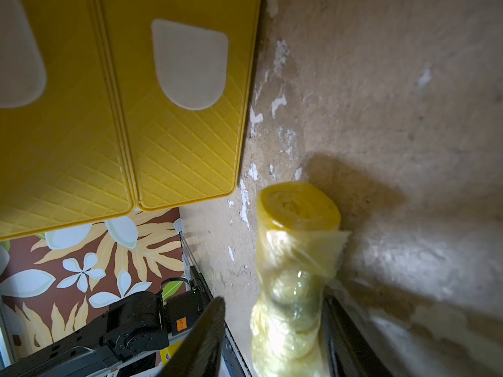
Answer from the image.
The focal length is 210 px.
Horizontally, the yellow roll at column 301, row 240 is offset from the gripper to the right.
In the gripper's camera frame, the direction toward the yellow roll at column 301, row 240 is up.
The yellow roll at column 301, row 240 is at a depth of 3 in.
